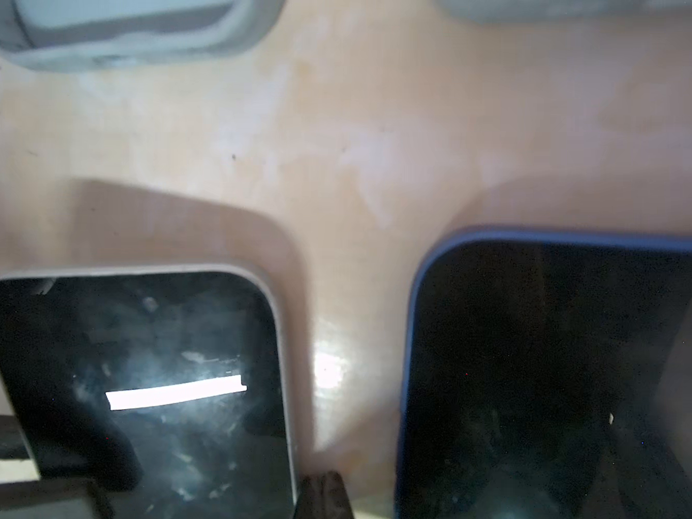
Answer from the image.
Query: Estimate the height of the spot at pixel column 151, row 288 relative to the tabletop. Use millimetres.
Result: Approximately 17 mm
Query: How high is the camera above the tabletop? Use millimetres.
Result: Approximately 70 mm
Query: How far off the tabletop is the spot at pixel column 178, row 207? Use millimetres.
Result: Approximately 0 mm
